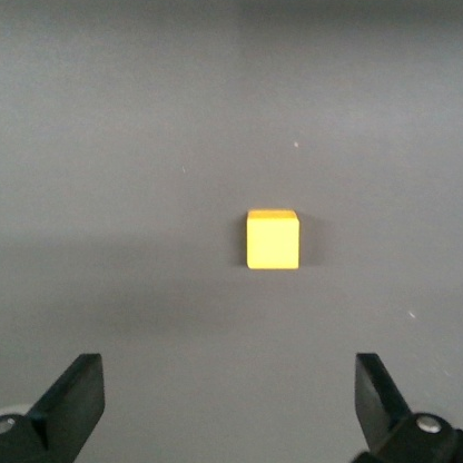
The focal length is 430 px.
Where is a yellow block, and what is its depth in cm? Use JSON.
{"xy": [272, 228], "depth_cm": 42.4}
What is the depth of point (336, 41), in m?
0.435
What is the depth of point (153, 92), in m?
0.444
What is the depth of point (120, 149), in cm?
45.5
